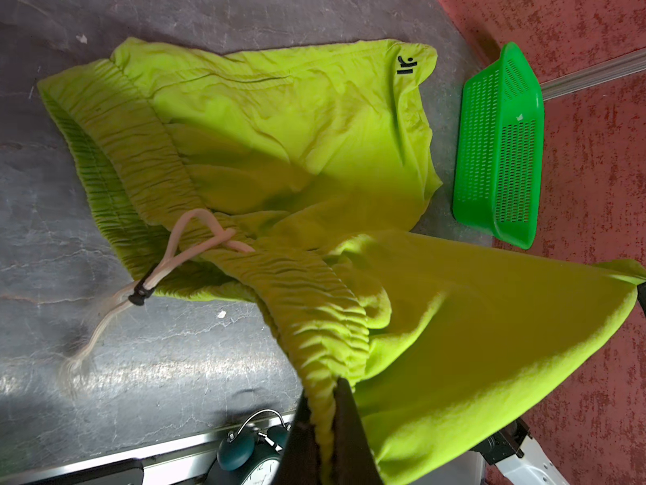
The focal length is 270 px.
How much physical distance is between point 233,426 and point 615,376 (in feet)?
2.552

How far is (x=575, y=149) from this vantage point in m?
0.698

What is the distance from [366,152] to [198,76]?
0.233 meters

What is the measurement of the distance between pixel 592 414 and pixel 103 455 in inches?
34.50

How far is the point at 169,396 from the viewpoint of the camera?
0.265 metres

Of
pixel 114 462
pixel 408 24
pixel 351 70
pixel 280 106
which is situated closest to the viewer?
pixel 114 462

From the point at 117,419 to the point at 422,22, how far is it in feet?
2.318

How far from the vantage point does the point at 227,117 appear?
0.882 ft

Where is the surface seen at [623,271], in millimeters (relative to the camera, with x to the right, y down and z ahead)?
(356, 32, 320)

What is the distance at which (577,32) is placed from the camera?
1.957 feet

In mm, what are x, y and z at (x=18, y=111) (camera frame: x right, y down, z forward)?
(-223, -89, 199)

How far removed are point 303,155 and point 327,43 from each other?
0.168 metres

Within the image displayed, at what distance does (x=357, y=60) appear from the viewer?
397mm

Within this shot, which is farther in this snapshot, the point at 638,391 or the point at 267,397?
the point at 638,391

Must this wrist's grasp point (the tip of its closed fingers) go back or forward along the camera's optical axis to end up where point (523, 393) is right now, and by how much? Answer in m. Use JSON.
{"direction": "forward", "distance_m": 0.083}

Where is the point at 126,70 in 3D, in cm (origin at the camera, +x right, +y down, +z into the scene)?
(-16.0, -13.1, 22.0)

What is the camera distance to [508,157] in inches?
27.74

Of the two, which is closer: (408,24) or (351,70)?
(351,70)

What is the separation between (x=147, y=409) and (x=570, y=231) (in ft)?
2.974

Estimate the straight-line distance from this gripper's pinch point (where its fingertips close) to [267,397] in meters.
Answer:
0.274

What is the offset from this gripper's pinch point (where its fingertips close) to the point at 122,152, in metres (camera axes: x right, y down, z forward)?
(-0.145, -0.112, 0.103)

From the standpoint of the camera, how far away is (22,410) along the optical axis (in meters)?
0.204

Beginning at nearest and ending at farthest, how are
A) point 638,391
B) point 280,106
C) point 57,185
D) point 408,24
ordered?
1. point 57,185
2. point 280,106
3. point 408,24
4. point 638,391

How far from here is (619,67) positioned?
642mm

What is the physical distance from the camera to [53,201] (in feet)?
0.694

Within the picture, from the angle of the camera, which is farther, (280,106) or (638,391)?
(638,391)

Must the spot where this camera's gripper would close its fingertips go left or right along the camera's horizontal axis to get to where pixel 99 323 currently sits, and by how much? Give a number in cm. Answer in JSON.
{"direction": "left", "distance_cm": 18.6}
